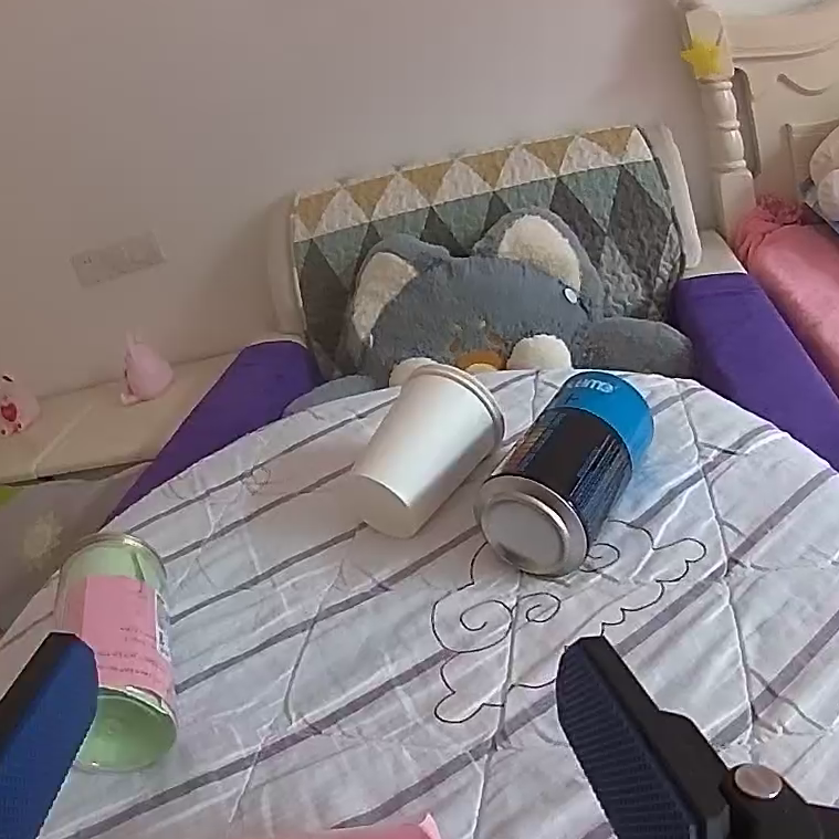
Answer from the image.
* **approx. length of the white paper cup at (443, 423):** 4.4 in
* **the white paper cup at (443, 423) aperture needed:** 2.4 in
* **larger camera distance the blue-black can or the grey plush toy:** The grey plush toy
